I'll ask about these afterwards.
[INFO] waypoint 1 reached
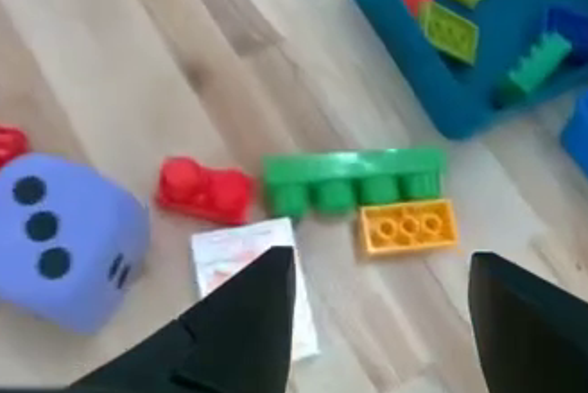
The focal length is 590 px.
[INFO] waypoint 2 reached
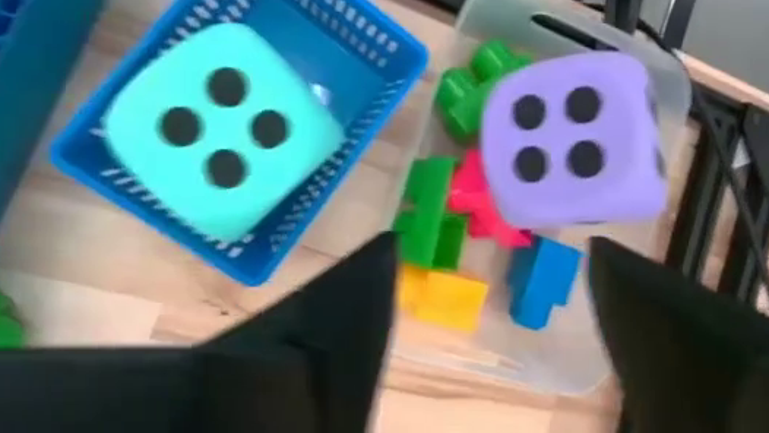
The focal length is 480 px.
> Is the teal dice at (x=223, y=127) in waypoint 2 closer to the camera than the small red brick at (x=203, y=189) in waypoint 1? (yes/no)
Yes
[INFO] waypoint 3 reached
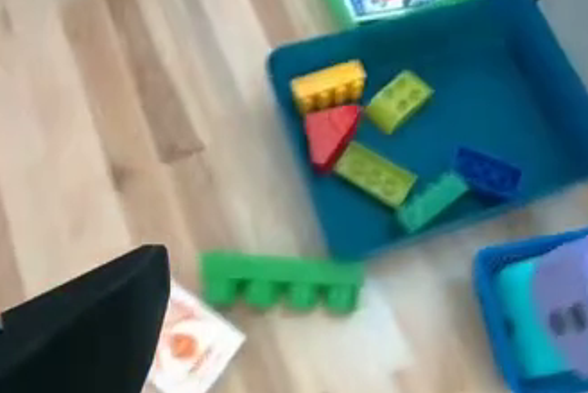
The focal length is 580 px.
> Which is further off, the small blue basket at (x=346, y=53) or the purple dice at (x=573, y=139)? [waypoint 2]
small blue basket
